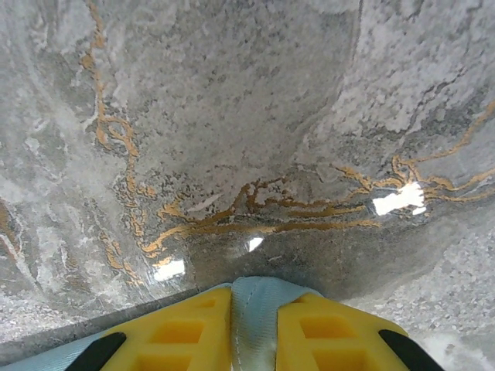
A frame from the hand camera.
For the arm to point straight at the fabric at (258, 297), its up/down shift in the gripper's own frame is 0.8 centimetres up.
